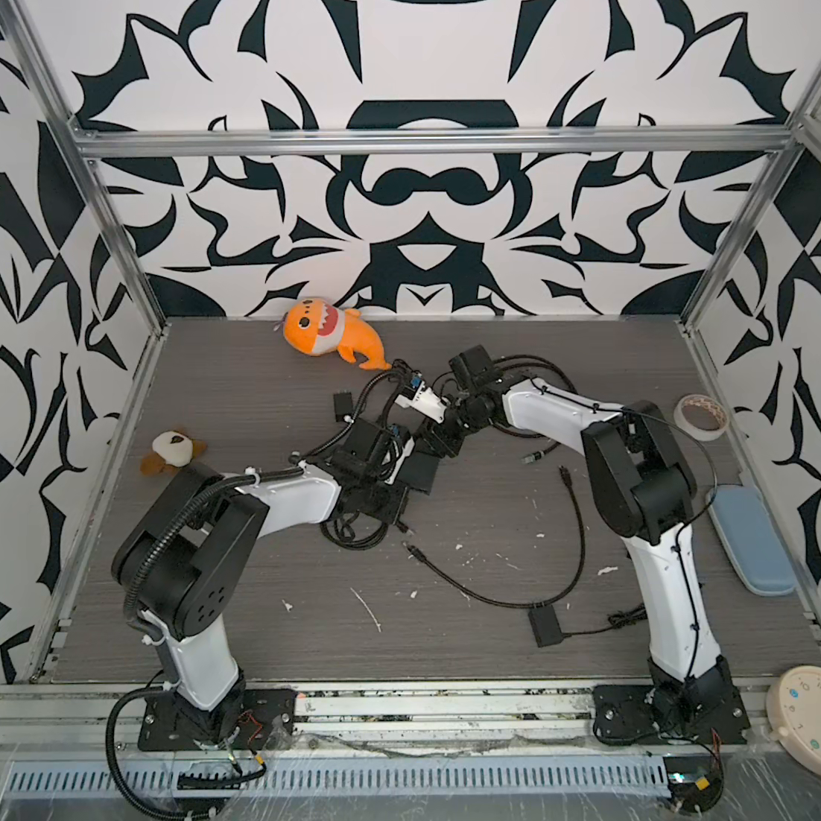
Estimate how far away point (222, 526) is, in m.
0.49
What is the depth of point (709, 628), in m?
0.66
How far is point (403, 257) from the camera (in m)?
1.17
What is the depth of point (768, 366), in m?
1.01
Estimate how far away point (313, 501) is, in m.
0.65
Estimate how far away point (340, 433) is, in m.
0.79
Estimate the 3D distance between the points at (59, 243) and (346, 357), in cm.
53.4
